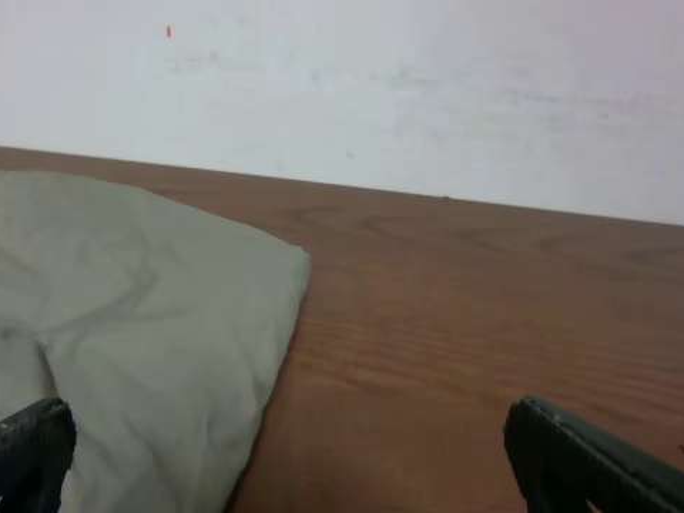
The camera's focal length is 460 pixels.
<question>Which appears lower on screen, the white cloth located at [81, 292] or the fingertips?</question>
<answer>the fingertips</answer>
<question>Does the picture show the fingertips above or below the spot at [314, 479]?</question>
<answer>above</answer>
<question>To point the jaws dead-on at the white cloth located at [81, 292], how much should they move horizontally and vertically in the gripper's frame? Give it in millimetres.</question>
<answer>134 millimetres to the left, then 78 millimetres down</answer>
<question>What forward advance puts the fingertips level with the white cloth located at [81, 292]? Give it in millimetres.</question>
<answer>~183 millimetres</answer>
